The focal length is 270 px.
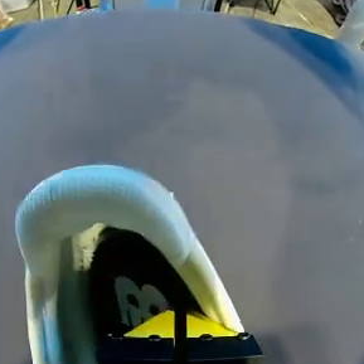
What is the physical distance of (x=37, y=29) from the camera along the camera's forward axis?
0.828 ft

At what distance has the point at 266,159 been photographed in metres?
0.211

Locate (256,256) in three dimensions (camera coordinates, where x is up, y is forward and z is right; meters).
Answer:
(-0.052, 0.178, 0.053)

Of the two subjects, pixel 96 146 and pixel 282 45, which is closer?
pixel 96 146

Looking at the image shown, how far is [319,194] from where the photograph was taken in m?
0.205

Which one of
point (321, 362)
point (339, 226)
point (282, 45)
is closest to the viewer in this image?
point (321, 362)

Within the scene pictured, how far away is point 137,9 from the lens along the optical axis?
280 millimetres

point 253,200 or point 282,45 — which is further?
point 282,45

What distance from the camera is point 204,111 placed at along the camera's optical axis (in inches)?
8.77

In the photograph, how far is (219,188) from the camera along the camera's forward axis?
0.195 m

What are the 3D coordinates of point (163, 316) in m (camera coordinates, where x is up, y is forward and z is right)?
(-0.054, 0.098, -0.008)

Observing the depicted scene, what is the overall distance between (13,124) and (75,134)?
0.214ft

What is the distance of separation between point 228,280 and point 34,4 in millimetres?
2287

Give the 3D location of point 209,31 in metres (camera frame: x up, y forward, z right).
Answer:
(0.178, 0.275, 0.032)

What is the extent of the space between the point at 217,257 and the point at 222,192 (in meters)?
0.048

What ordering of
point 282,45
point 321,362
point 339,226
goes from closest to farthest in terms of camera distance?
point 321,362 < point 339,226 < point 282,45

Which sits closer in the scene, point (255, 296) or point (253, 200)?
point (255, 296)

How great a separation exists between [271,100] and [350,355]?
0.243 m

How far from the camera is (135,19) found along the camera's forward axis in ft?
0.887

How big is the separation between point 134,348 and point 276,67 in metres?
0.289

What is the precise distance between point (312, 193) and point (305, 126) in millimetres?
69

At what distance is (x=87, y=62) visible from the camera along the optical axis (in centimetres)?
23.4

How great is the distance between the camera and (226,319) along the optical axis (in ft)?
0.311
